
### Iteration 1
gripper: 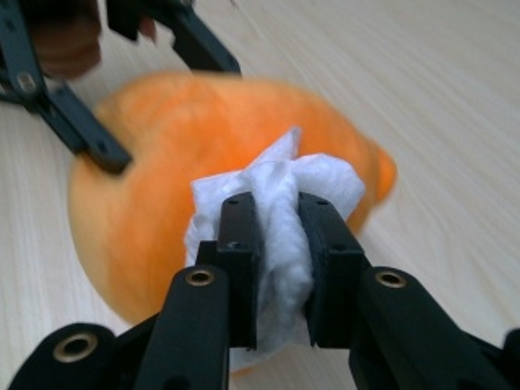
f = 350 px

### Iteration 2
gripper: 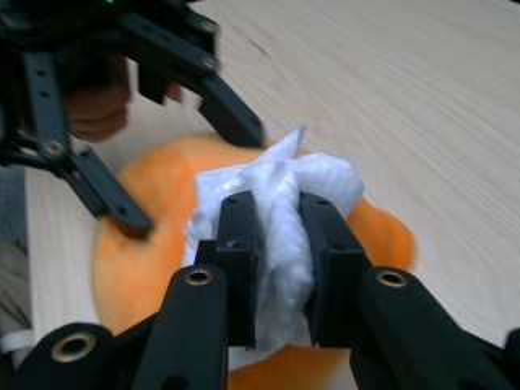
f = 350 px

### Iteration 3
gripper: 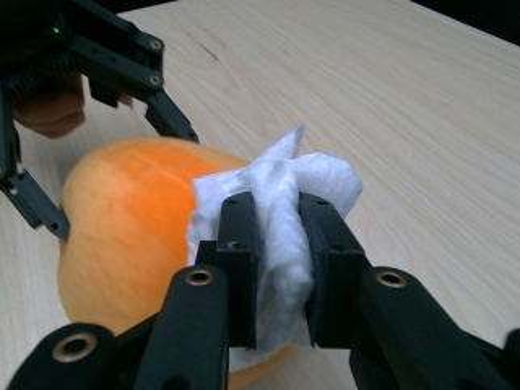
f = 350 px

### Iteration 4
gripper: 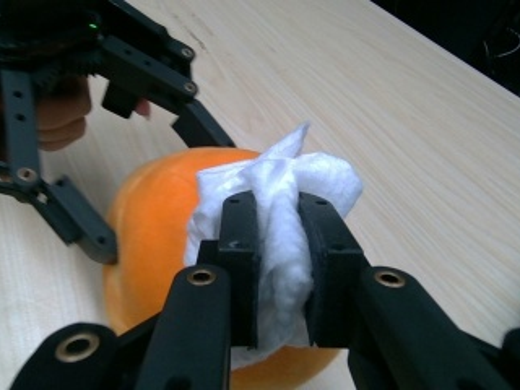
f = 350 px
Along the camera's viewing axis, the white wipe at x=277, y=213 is 9.2 centimeters out.
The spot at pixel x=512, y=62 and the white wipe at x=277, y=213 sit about 187.9 centimeters from each other.
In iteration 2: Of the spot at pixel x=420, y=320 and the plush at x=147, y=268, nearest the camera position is the spot at pixel x=420, y=320.
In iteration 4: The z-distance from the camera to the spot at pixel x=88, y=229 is 12.9 centimeters.
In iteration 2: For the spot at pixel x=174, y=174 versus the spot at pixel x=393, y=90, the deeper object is the spot at pixel x=393, y=90.
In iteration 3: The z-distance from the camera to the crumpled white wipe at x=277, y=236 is 8.7 centimeters.
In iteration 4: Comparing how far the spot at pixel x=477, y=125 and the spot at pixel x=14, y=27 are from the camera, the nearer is the spot at pixel x=14, y=27.
